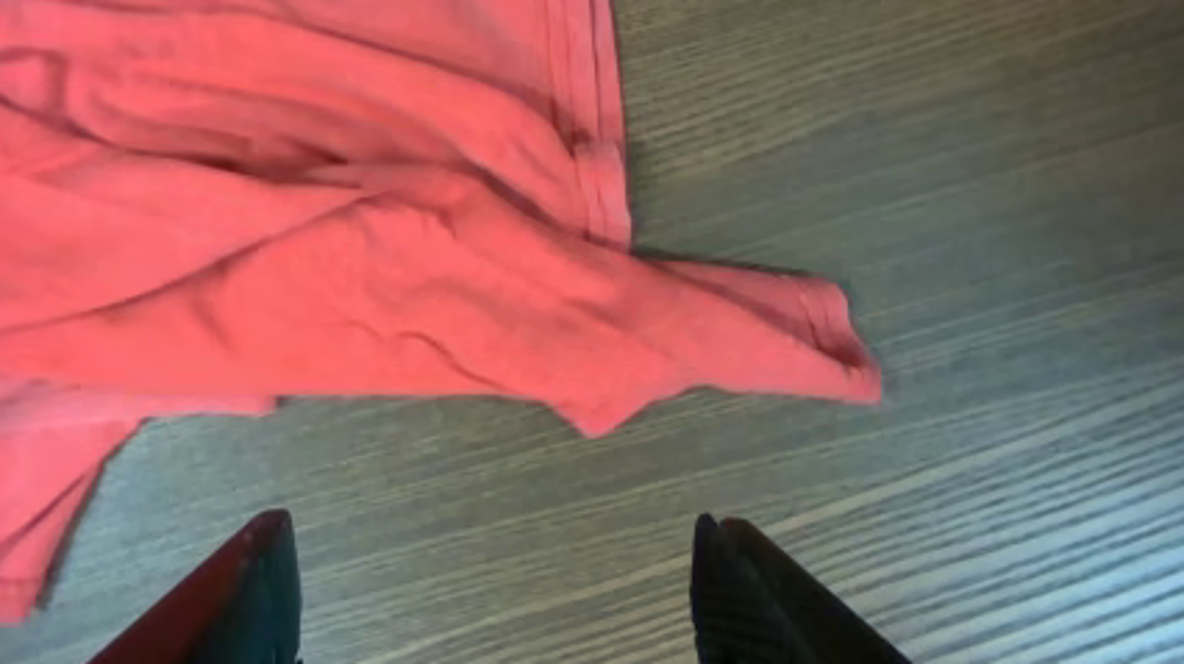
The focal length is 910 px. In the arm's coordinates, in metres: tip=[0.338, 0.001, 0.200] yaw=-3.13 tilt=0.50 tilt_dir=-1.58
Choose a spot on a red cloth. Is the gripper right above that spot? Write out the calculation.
Red cloth: pixel (132, 129)
Where the gripper would land: (511, 378)
Gap right in the picture ≈ -0.132 m
Gap up in the picture ≈ 0.083 m
Picture right, in the arm's axes = (cos(yaw), sin(yaw)) = (cos(-3.13), sin(-3.13)) = (-1.000, -0.012)
Picture up, in the arm's axes = (-sin(yaw), cos(yaw)) = (0.012, -1.000)
Move = gap right × picture right + gap up × picture up = -0.132 × (-1.000, -0.012) + 0.083 × (0.012, -1.000) = (0.133, -0.081) m
Target = tip + move = (0.338, 0.001) + (0.133, -0.081) = (0.471, -0.080) m
Distance to move = √(0.133² + (-0.081)²) = 0.156 m
Lined up (within 0.02 m)? 0.156 ≥ 0.02, so no
